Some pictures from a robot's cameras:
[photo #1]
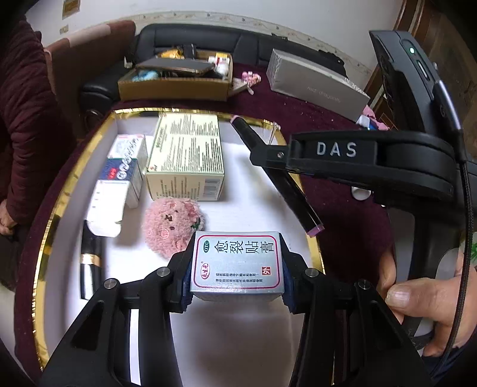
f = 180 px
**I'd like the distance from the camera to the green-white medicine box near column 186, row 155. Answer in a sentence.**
Seen from the camera, the green-white medicine box near column 186, row 155 lies at a depth of 6.4 inches.

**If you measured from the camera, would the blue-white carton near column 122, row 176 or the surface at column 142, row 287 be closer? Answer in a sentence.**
Between the surface at column 142, row 287 and the blue-white carton near column 122, row 176, the nearer to the camera turns out to be the surface at column 142, row 287.

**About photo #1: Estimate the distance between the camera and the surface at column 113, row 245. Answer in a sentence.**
From the lens, the surface at column 113, row 245 is about 5.3 inches away.

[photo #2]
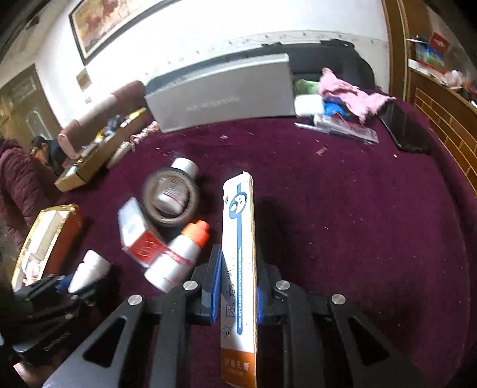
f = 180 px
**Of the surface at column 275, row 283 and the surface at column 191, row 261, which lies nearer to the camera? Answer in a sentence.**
Comparing the surface at column 275, row 283 and the surface at column 191, row 261, the smaller distance from the camera belongs to the surface at column 275, row 283.

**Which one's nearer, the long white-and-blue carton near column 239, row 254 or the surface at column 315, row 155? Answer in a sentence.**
The nearer to the camera, of the long white-and-blue carton near column 239, row 254 and the surface at column 315, row 155, is the long white-and-blue carton near column 239, row 254.

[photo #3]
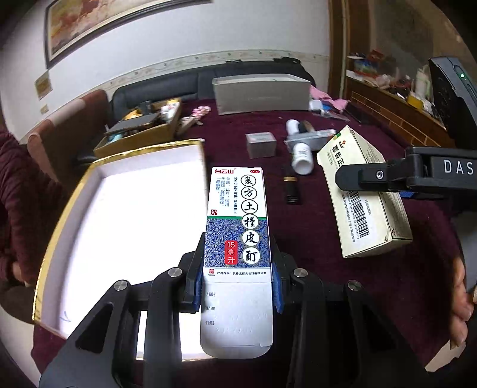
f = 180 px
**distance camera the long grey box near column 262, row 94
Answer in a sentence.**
The long grey box near column 262, row 94 appears at a camera distance of 18.6 inches.

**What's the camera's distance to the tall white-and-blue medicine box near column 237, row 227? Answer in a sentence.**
The tall white-and-blue medicine box near column 237, row 227 has a depth from the camera of 4.0 inches.

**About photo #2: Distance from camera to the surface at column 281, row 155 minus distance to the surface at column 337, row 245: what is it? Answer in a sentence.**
The surface at column 281, row 155 sits deeper in the scene than the surface at column 337, row 245, by 3.6 inches.

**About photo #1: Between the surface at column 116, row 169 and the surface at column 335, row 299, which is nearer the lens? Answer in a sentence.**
Of the surface at column 335, row 299 and the surface at column 116, row 169, the lower depth value goes to the surface at column 335, row 299.

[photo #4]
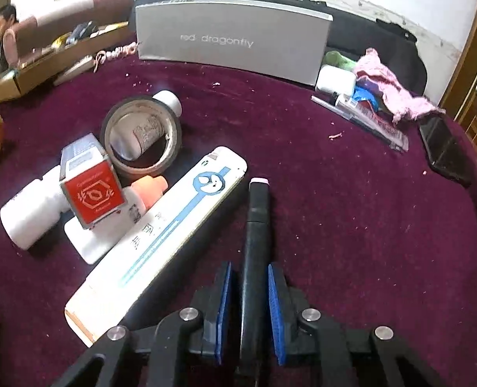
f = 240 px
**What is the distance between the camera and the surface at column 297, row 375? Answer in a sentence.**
The distance from the camera to the surface at column 297, row 375 is 3.5 inches.

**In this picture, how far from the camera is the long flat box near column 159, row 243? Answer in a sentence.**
The distance from the camera to the long flat box near column 159, row 243 comes out to 4.5 inches.

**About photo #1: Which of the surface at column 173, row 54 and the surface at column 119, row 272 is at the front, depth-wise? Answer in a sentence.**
Of the surface at column 173, row 54 and the surface at column 119, row 272, nearest the camera position is the surface at column 119, row 272.

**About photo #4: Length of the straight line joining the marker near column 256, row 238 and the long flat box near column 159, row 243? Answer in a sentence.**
The distance of the marker near column 256, row 238 from the long flat box near column 159, row 243 is about 2.0 inches.

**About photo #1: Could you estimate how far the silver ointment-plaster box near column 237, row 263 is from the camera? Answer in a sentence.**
Measured from the camera, the silver ointment-plaster box near column 237, row 263 is 3.4 inches away.

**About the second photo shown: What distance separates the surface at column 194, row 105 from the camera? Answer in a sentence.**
The surface at column 194, row 105 is at a depth of 12.0 inches.

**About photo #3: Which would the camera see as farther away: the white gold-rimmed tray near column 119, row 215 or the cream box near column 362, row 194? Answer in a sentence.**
Between the white gold-rimmed tray near column 119, row 215 and the cream box near column 362, row 194, the more distant from the lens is the white gold-rimmed tray.

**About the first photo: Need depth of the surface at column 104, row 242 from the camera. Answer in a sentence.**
From the lens, the surface at column 104, row 242 is about 5.3 inches away.

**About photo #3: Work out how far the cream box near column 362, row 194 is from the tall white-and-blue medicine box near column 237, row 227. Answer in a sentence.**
As the crow flies, the cream box near column 362, row 194 to the tall white-and-blue medicine box near column 237, row 227 is 3.7 inches.

